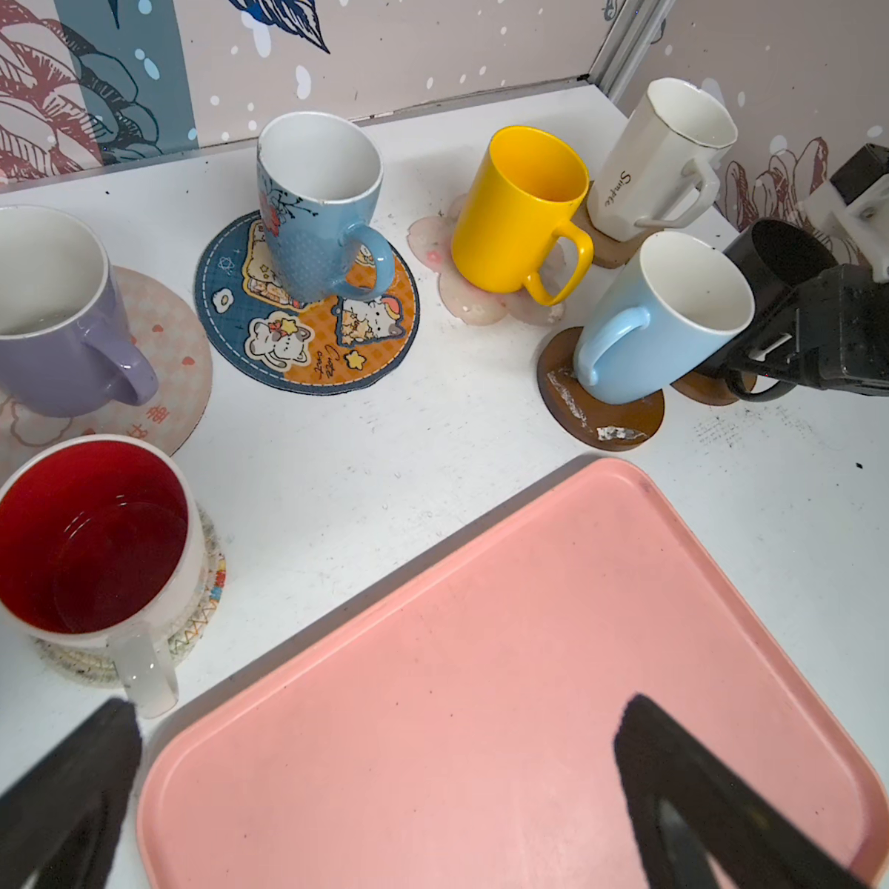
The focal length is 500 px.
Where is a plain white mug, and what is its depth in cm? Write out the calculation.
Pixel: (681, 131)
Opposite edges: (617, 140), (715, 196)
Apparent size = √((715 − 617)² + (196 − 140)²) = 113 px
Physical size ≈ 9.7 cm
Distance = focal length × physical size ÷ apparent size = 500 × 9.7 ÷ 113 = 42.9 cm
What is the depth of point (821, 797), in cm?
31.1
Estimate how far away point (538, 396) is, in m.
0.409
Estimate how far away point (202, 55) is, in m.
0.432
